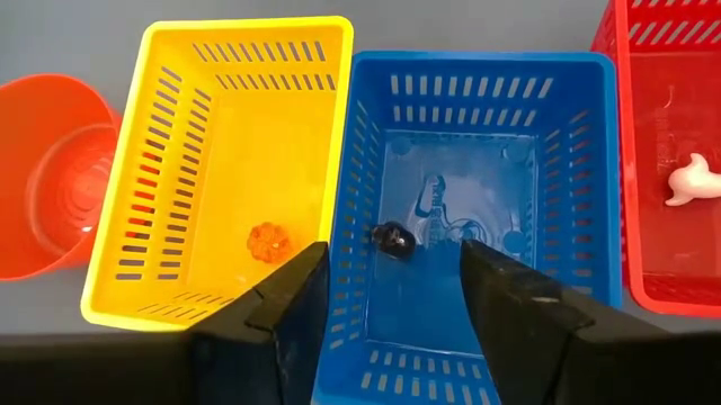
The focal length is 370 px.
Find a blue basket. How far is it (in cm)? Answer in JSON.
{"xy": [479, 161], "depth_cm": 20.6}
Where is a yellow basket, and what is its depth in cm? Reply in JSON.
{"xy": [227, 163], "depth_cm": 23.2}
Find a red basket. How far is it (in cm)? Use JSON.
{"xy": [659, 34], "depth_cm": 18.8}
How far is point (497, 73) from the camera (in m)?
0.165
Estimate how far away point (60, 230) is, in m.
0.241
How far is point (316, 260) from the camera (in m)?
0.091
